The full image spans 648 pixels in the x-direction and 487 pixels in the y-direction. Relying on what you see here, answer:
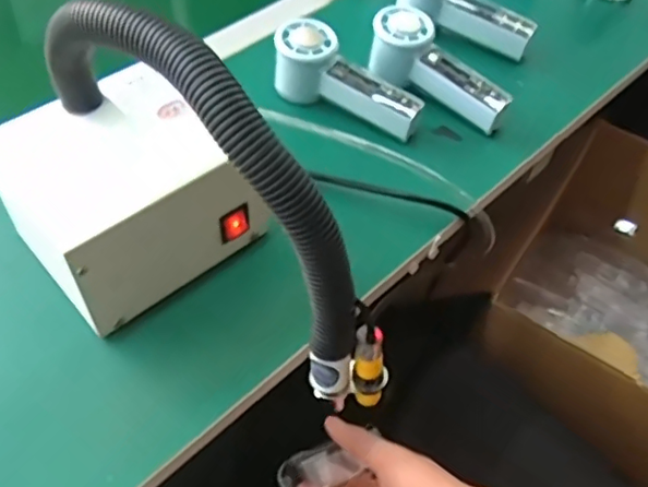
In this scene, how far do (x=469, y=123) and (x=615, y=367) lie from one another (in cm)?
29.6

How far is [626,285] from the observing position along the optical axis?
3.268ft

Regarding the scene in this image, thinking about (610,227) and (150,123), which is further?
(610,227)

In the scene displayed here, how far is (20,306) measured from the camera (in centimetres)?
53.0

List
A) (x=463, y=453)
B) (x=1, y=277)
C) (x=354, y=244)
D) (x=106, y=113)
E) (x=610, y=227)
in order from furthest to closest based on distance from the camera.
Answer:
(x=610, y=227) > (x=463, y=453) > (x=354, y=244) > (x=1, y=277) > (x=106, y=113)

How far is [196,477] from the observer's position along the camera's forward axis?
132.1cm

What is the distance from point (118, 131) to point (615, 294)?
780 millimetres

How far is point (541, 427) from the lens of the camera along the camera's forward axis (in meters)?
0.728

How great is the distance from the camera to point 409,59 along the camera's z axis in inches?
24.56

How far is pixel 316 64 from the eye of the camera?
60.4 centimetres

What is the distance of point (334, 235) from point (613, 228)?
0.782m

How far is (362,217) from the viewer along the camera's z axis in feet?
1.905

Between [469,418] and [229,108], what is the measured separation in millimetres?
552

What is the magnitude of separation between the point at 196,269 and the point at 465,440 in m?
0.437

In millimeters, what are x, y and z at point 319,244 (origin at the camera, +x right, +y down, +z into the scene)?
(-3, 0, 363)

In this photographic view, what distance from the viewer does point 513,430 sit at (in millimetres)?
746

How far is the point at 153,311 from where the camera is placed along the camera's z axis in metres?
0.506

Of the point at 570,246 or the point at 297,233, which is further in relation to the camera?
the point at 570,246

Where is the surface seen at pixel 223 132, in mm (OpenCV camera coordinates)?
(-52, -57, 338)

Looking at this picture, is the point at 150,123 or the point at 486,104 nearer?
the point at 150,123

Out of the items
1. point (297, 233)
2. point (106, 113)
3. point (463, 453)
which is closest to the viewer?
point (297, 233)

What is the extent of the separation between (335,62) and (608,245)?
2.024 ft

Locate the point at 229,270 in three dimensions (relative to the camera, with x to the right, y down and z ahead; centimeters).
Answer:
(-7.7, 2.2, 53.2)
